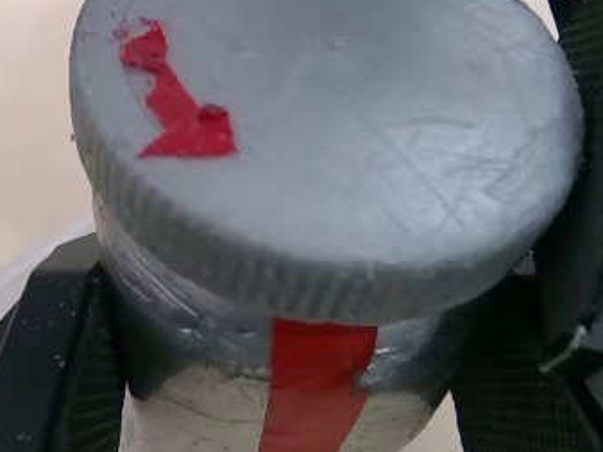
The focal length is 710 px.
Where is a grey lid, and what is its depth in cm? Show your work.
Location: (399, 97)
Opposite edges: (70, 82), (577, 154)
Size in pixels = sqrt((577 - 70)^2 + (154 - 82)^2) = 512 px
Actual size ≈ 4.4 cm
Depth = focal length * actual size / size in pixels = 710 * 4.4 / 512 = 6.1 cm
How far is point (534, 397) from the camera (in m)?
0.068
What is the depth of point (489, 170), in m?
0.058
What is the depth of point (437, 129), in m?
0.059
